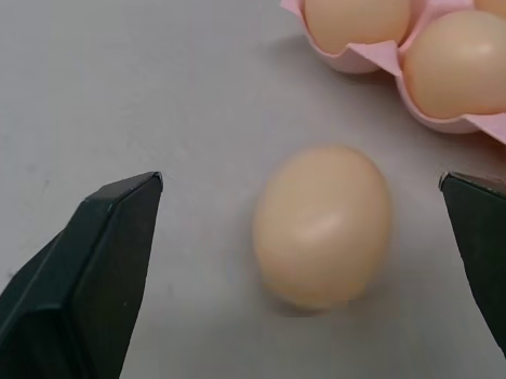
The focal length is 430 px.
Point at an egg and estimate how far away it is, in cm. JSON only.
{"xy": [322, 215], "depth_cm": 10.1}
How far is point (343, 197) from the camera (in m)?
0.104
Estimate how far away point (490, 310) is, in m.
0.082
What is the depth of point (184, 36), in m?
0.185
